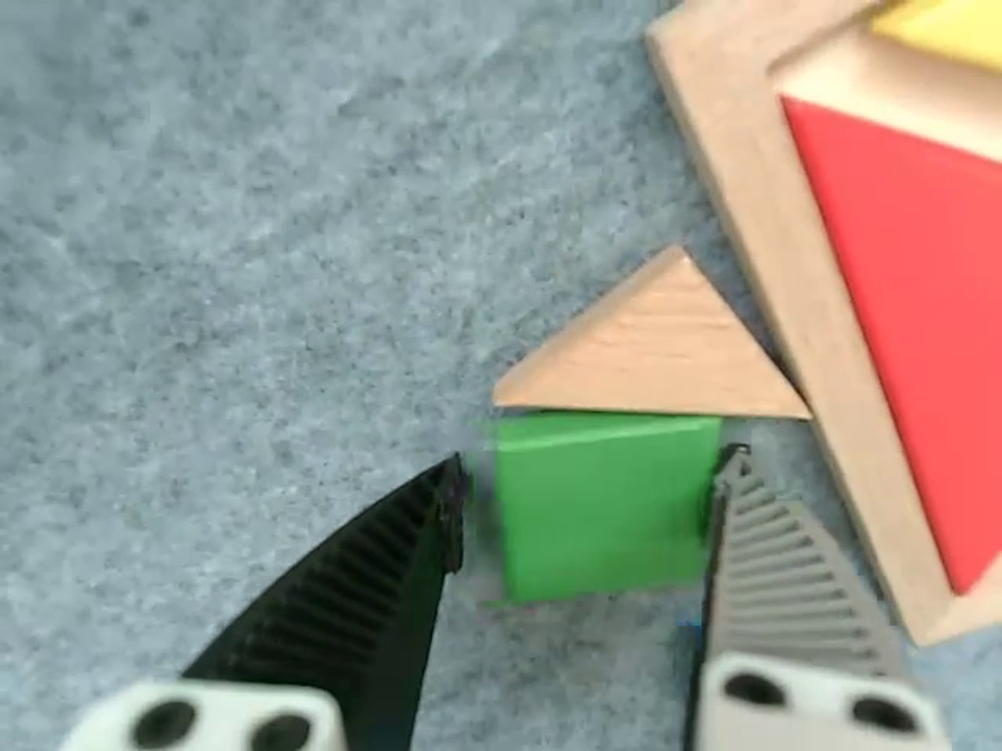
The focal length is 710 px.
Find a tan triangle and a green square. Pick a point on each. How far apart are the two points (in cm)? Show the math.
Tan triangle: pixel (659, 344), depth ~ 10.0 cm
Green square: pixel (603, 492), depth ~ 11.2 cm
Difference in the image plane ~ 2.4 cm
Depth difference = 11.2 - 10.0 = 1.2 cm
Distance = sqrt(difference in the image plane**2 + depth difference**2) = sqrt(2.4**2 + 1.2**2) = 2.7 cm
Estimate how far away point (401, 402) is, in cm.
11.5
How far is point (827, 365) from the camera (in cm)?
10.2
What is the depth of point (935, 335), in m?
0.10
